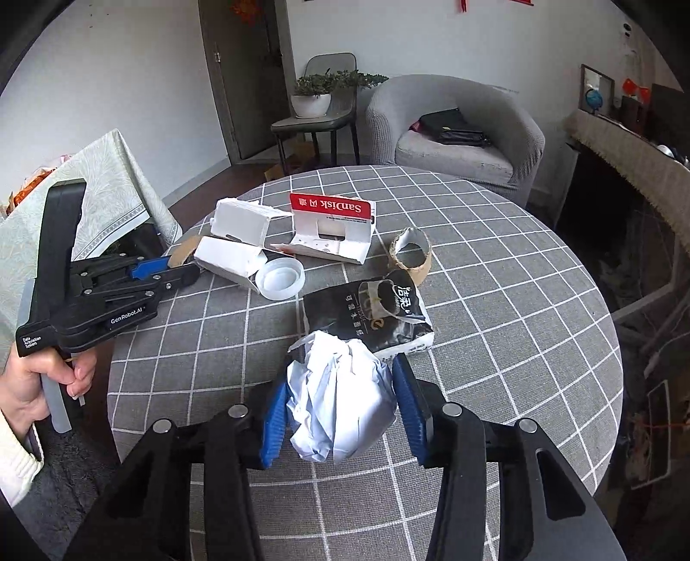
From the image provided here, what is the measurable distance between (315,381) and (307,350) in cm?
1.5

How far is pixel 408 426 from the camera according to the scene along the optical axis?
8.1cm

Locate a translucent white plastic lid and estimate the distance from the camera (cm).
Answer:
(280, 278), 21.3 cm

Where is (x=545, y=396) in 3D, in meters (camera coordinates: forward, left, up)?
(0.124, -0.131, -0.069)

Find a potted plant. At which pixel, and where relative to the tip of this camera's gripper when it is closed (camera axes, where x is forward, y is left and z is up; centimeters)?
(312,97), offset (98.5, 16.6, 104.9)

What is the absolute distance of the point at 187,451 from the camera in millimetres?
60

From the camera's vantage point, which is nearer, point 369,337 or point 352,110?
point 369,337

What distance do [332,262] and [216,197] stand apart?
1.81m

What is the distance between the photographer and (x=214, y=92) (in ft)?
5.35

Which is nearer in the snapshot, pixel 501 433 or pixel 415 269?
pixel 501 433

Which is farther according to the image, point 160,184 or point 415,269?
point 160,184

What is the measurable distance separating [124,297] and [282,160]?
1.48 metres

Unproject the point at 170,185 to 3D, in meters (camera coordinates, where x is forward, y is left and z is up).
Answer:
(1.679, 1.391, 0.850)

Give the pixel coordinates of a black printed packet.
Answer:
[370, 319]

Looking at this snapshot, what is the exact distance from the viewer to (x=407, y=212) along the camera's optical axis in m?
0.28

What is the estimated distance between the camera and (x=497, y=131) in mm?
895

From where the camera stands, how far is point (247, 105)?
76.46 inches

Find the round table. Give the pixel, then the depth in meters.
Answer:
[495,268], 0.207 meters

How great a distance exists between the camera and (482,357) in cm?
15.3

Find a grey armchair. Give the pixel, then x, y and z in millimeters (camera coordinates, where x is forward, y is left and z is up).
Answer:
[454, 159], at (850, -418, 494)

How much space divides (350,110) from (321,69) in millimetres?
380

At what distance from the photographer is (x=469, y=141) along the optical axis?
918 millimetres
